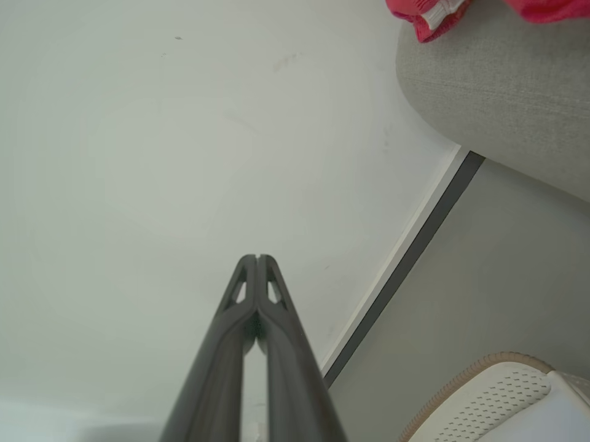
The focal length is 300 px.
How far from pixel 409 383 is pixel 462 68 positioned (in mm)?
619

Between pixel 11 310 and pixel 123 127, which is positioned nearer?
pixel 123 127

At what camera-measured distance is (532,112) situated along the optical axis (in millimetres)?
222

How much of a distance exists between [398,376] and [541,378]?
0.345 m

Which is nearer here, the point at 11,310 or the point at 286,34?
the point at 286,34

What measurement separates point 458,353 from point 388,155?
39.2cm

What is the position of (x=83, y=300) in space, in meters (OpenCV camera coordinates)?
(-0.480, 0.179, 0.617)

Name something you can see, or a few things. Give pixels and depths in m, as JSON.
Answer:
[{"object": "clothing", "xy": [422, 15], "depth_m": 0.237}, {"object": "seat", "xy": [533, 104], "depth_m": 0.219}, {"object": "basket", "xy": [496, 387], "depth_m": 0.385}]

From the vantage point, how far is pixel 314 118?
538 mm

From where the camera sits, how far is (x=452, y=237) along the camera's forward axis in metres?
0.653

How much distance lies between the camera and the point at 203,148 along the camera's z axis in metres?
0.524

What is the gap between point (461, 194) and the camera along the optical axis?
2.155ft

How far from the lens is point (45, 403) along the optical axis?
0.747 metres

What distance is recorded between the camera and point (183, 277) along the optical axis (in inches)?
25.05

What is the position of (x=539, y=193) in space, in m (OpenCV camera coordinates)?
(0.391, -0.043, 0.516)

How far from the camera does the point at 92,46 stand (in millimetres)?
426

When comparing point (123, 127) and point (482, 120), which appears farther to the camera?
point (123, 127)

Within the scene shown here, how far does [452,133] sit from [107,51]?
486 mm
